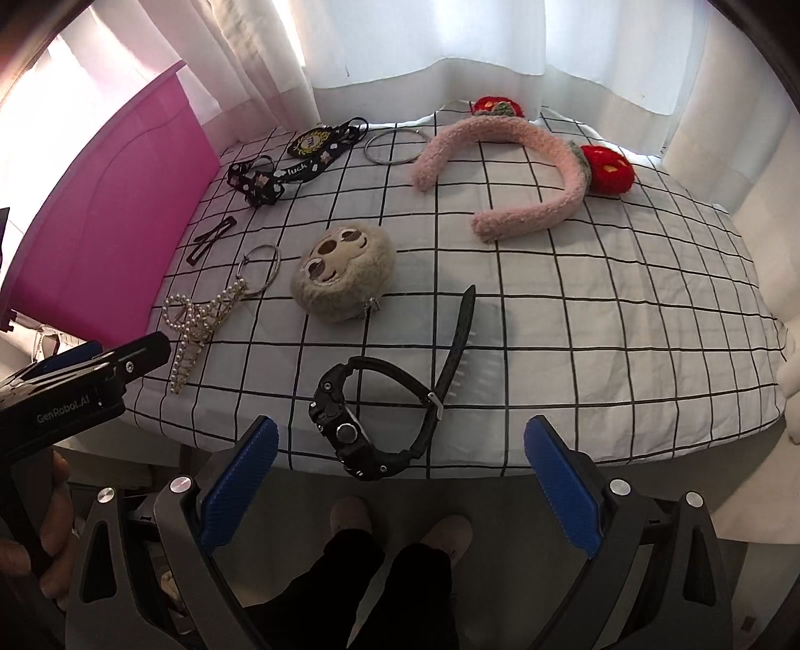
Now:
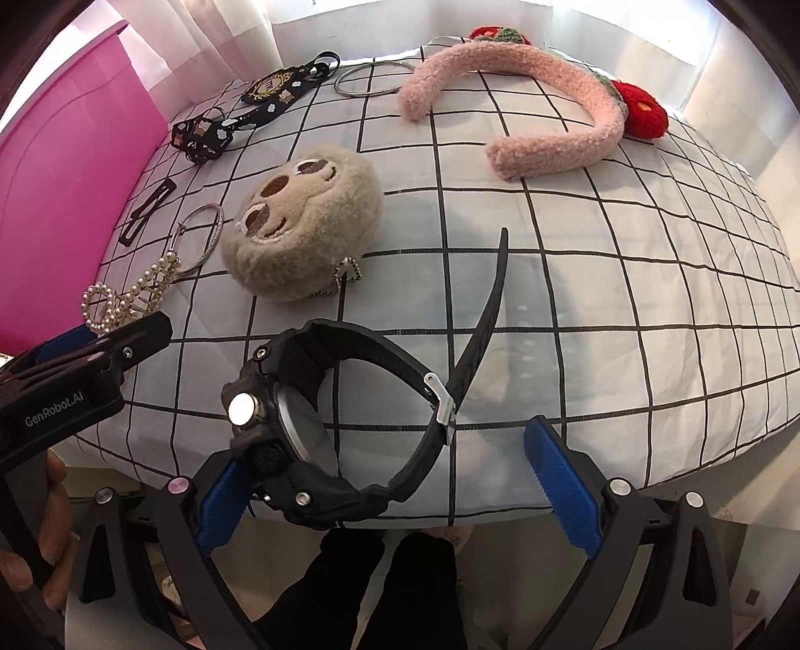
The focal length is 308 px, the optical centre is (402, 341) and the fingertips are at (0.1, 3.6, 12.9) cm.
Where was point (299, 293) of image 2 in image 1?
[340, 317]
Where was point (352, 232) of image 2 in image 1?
[376, 283]
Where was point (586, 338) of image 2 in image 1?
[526, 355]
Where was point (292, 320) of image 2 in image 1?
[333, 334]
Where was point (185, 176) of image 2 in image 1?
[243, 214]
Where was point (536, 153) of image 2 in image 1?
[505, 223]
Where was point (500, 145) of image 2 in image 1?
[479, 219]
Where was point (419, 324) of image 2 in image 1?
[414, 341]
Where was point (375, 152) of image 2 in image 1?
[393, 217]
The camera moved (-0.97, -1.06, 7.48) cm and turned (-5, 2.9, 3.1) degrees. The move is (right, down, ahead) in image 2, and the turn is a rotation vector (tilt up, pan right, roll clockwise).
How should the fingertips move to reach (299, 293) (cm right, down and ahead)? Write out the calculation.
In image 1: (340, 317)
Lens distortion: too large to triangulate
Depth by eye ≈ 12.0 cm
Right of the camera ≈ -4.2 cm
Down from the camera ≈ -2.0 cm
Offset = (right, down, depth) - fingertips = (-4.2, -2.0, 12.0) - (0.1, 3.6, 12.9) = (-4.3, -5.6, -0.9) cm
Would the fingertips close on that exact spot? no
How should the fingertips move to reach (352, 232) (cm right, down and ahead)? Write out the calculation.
In image 1: (376, 283)
Lens distortion: too large to triangulate
Depth by eye ≈ 11.0 cm
Right of the camera ≈ -1.9 cm
Down from the camera ≈ -4.1 cm
Offset = (right, down, depth) - fingertips = (-1.9, -4.1, 11.0) - (0.1, 3.6, 12.9) = (-2.0, -7.7, -1.9) cm
Would the fingertips close on that exact spot? no
